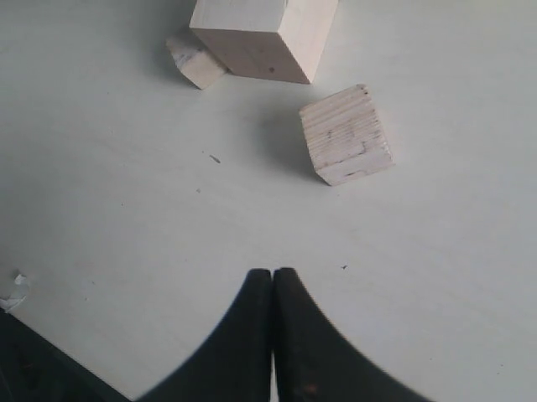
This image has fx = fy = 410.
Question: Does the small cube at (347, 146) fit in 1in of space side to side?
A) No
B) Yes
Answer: A

